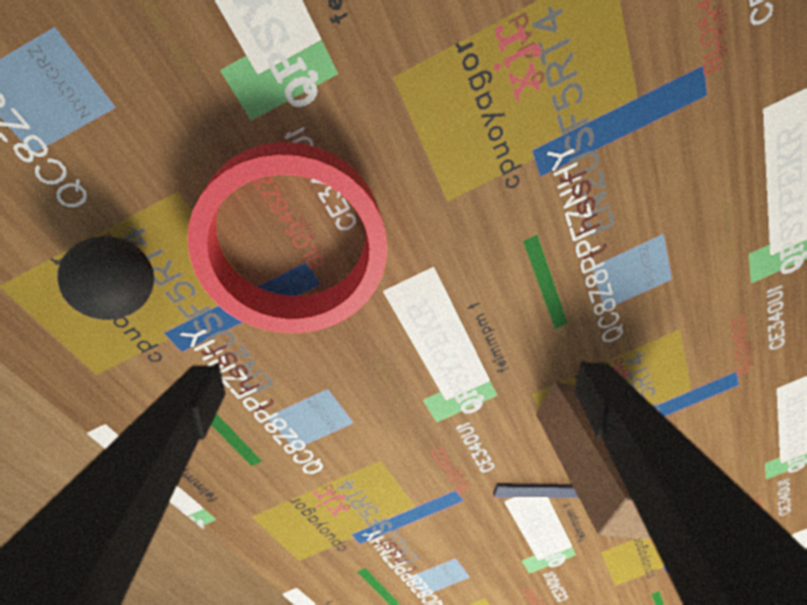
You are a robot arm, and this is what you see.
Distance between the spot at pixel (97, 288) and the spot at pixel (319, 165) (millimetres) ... 111mm
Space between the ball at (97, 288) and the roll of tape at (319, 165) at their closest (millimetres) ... 21mm
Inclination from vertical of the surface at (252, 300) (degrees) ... 0°
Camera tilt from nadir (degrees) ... 32°
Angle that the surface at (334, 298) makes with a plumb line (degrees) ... 0°
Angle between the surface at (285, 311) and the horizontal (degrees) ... 90°
